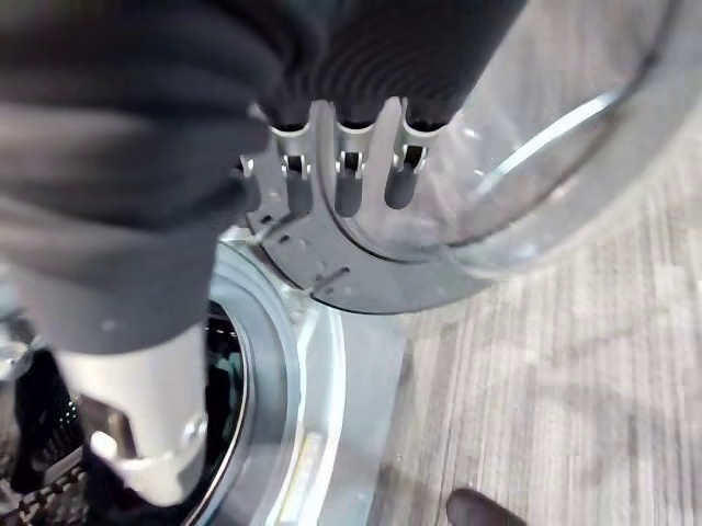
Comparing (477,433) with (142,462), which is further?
(477,433)

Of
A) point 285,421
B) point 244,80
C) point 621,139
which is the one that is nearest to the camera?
point 244,80

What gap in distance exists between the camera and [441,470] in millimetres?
625

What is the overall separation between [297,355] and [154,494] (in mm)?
385

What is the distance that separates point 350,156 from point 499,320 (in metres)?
0.63

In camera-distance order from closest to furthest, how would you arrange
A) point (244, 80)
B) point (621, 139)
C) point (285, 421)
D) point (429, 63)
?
point (244, 80) < point (429, 63) < point (621, 139) < point (285, 421)

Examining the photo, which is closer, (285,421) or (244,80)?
(244,80)

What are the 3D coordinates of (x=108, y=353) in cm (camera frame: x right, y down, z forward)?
(-4.7, 1.4, 6.9)

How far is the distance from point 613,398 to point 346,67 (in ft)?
2.15

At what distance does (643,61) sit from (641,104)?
32 millimetres

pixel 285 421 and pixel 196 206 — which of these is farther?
pixel 285 421

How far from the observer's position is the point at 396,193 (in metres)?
0.20

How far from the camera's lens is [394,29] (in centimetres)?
7.0

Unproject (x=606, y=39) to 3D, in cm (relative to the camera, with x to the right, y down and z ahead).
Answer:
(17.0, -15.7, 22.0)

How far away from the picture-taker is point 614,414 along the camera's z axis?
20.48 inches

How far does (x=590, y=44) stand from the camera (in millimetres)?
228

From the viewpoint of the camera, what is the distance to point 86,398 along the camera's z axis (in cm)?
7.7

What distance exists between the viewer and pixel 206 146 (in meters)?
0.06

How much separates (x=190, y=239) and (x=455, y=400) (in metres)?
0.69

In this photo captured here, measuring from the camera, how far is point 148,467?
94 millimetres

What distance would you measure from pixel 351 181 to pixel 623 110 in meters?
0.18

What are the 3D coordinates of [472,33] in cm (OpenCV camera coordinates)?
(2.9, -5.6, 7.7)

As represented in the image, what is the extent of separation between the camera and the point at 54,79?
0.04 m
